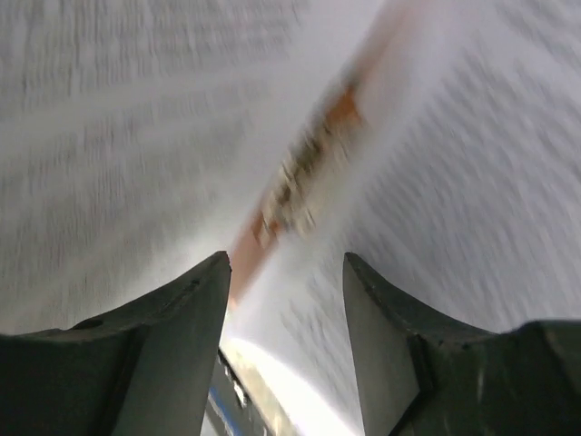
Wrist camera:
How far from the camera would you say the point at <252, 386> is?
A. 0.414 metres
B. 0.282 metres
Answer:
B.
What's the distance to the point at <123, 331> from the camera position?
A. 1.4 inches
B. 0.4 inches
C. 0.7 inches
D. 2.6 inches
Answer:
D.
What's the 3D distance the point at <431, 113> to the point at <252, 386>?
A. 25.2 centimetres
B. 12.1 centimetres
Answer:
A.
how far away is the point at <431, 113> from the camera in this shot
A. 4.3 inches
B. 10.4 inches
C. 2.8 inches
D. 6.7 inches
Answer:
A.
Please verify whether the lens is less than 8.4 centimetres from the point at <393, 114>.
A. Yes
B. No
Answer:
B.
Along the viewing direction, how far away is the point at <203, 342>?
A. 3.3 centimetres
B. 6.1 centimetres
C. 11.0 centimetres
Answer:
C.
